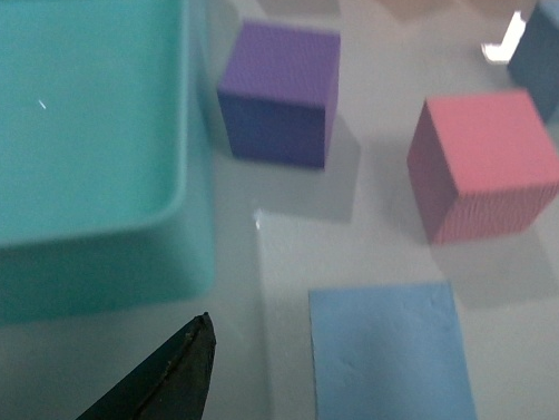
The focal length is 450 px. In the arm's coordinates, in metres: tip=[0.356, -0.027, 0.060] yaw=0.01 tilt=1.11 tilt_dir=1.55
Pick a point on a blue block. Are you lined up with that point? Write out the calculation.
Blue block: at (389, 350)
Going straight down, the gripper lands at: (346, 387)
Offset right in the image ~ 0.017 m
Offset up in the image ~ 0.014 m
Image right, in the arm's axes = (cos(yaw), sin(yaw)) = (cos(0.01), sin(0.01)) = (1.000, 0.010)
Image up, in the arm's axes = (-sin(yaw), cos(yaw)) = (-0.010, 1.000)
Move = offset right * image right + offset up * image up = 0.017 * (1.000, 0.010) + 0.014 * (-0.010, 1.000) = (0.017, 0.014) m
New position = tip + move = (0.356, -0.027) + (0.017, 0.014) = (0.373, -0.013) m
Length of the move = sqrt(0.017**2 + 0.014**2) = 0.022 m
Lined up (within 0.02 m)? 0.022 >= 0.02, so no
